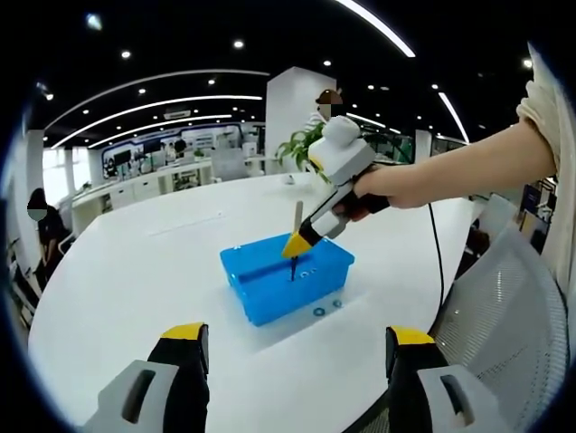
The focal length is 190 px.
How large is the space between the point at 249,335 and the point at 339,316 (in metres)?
0.120

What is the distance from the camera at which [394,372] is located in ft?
0.180

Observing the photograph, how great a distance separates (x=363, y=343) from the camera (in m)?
0.175

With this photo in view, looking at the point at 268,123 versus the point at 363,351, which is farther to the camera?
the point at 268,123

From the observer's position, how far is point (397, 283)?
0.272 metres

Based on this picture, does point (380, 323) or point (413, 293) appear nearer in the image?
point (380, 323)

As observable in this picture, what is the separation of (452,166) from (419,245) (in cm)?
31.4

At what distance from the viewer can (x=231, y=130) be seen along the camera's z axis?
177.34 inches

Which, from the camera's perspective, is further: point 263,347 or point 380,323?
point 380,323

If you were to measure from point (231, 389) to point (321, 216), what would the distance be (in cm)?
22.0

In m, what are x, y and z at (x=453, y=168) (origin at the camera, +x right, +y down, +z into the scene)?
(0.175, -0.057, 0.143)

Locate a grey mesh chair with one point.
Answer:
[505, 325]

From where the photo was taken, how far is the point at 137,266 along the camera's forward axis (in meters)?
0.308

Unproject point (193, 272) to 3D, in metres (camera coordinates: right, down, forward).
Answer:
(-0.174, 0.098, 0.308)

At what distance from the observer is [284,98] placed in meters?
2.737

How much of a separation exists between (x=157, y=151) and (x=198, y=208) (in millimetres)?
4645

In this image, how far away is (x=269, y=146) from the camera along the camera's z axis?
3280mm

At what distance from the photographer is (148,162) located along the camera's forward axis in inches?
148.08
